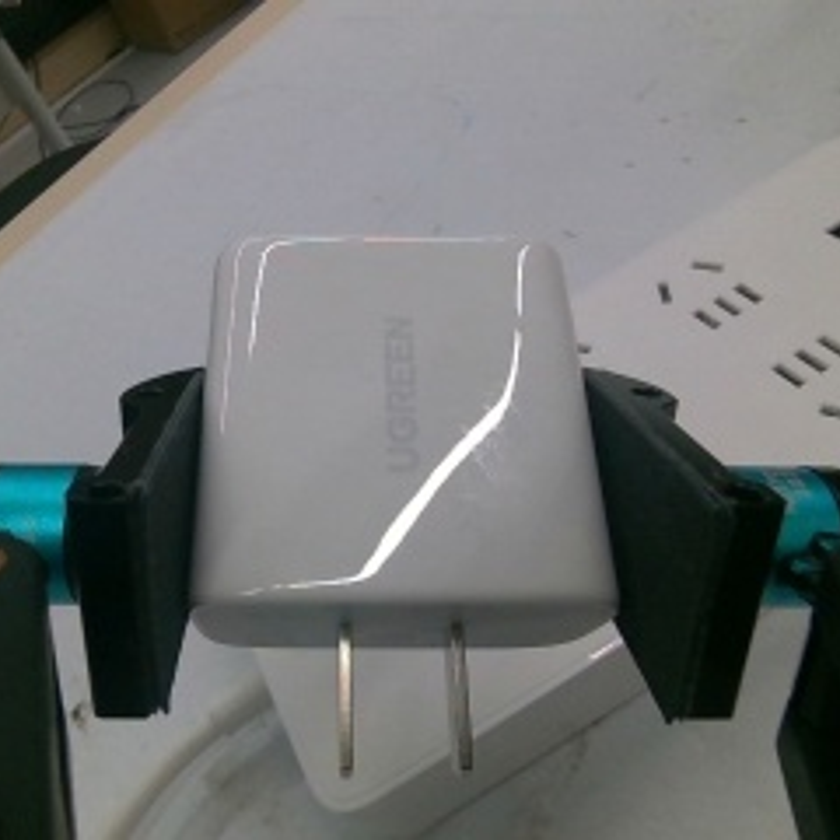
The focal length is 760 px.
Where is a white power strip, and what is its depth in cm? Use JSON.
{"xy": [838, 316], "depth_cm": 17.8}
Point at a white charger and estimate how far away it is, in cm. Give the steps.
Location: (400, 516)
Endpoints: (201, 505), (600, 505)
Size in pixels = 600 - 201 = 399 px
Actual size: about 4.0 cm
Distance from the camera = focal length * actual size / size in pixels = 760 * 4.0 / 399 = 7.6 cm
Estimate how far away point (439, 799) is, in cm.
15.8
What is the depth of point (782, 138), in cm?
26.4
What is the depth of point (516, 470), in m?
0.08
